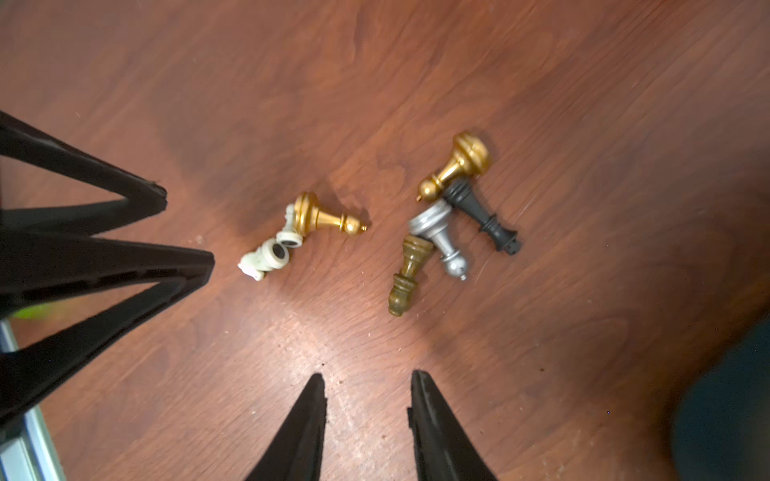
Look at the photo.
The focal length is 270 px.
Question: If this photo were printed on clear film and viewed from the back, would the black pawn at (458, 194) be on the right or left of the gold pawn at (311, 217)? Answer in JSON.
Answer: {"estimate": "left"}

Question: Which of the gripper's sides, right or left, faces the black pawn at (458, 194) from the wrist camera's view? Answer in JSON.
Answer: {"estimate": "right"}

